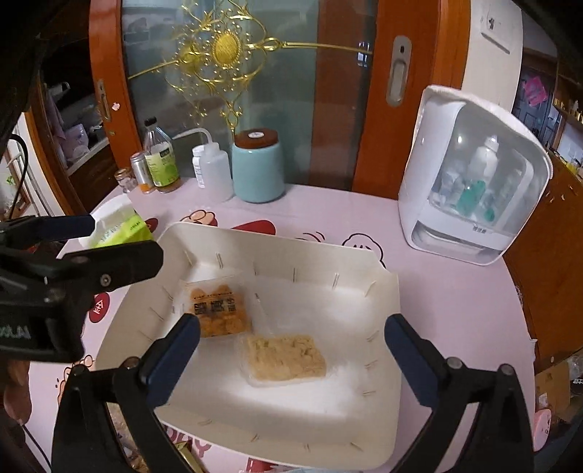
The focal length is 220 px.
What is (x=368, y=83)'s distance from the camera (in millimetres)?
338

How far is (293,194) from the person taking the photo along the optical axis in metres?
0.486

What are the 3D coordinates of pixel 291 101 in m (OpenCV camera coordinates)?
(-0.001, -0.324, 0.405)

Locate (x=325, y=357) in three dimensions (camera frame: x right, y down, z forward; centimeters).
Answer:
(4.3, 13.7, 26.1)

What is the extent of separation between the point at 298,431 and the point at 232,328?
0.495ft

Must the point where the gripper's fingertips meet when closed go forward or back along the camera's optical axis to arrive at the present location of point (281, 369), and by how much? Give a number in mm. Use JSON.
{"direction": "forward", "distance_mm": 89}

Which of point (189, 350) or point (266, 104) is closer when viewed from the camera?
point (189, 350)

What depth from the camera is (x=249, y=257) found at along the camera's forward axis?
315mm

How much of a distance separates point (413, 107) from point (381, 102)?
0.227ft

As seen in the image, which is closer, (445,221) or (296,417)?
(296,417)

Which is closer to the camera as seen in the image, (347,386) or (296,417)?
(296,417)

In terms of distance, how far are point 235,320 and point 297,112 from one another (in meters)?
0.432

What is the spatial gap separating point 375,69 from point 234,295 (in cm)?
47.3

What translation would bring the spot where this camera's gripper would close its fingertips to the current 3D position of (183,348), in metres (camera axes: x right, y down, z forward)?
(-0.050, 0.008, -0.044)

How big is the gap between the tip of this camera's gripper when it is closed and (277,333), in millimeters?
170

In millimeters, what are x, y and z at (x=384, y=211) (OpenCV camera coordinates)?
(205, -87, 457)

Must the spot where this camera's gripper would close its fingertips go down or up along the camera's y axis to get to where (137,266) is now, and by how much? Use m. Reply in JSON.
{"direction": "up", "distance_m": 0.029}

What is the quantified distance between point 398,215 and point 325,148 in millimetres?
229

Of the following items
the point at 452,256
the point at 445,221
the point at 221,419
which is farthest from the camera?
the point at 452,256

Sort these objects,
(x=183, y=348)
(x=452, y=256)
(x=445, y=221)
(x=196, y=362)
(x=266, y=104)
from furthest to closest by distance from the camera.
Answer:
(x=266, y=104) → (x=452, y=256) → (x=445, y=221) → (x=196, y=362) → (x=183, y=348)

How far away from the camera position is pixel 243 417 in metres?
0.205

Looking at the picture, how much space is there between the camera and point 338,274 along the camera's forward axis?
305 mm

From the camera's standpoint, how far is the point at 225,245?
30.8 cm

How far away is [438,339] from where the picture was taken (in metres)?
0.268

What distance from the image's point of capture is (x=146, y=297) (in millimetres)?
247

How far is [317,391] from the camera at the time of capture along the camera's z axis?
0.231 meters

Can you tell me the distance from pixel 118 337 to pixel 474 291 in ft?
1.887
